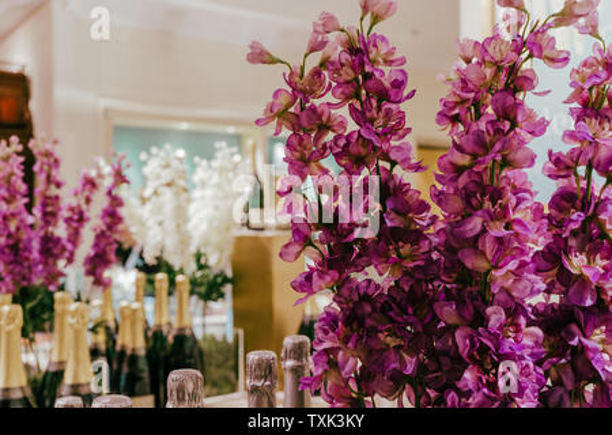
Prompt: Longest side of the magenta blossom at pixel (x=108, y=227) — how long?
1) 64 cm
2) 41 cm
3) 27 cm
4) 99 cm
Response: 3

